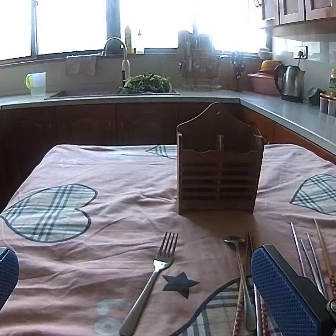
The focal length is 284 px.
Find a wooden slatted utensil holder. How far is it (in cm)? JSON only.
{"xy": [220, 166], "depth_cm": 45.0}
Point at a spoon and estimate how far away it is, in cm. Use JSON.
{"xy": [239, 278], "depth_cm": 32.2}
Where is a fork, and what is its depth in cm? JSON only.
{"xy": [152, 283], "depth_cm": 32.4}
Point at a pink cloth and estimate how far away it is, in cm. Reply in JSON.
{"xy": [64, 324], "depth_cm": 26.5}
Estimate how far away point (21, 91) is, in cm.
205.3
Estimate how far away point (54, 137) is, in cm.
160.8
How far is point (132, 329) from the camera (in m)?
0.26
